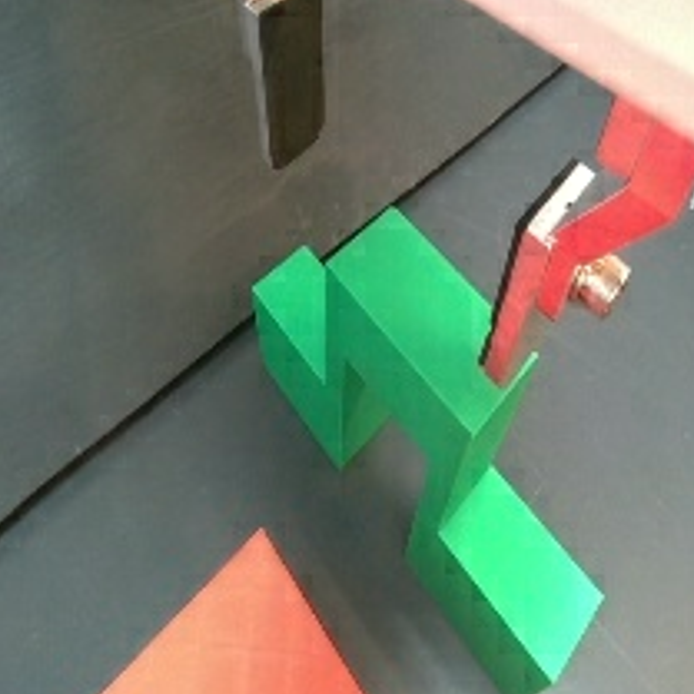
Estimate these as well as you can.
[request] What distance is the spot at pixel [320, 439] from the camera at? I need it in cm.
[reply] 24.5 cm
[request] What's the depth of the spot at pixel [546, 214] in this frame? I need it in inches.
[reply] 4.3 in
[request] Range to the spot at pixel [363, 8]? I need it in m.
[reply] 0.283 m
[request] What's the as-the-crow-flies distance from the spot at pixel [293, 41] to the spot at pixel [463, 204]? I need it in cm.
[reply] 18.4 cm
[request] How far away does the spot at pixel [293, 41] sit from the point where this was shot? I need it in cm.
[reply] 15.9 cm
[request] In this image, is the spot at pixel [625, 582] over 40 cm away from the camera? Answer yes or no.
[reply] no
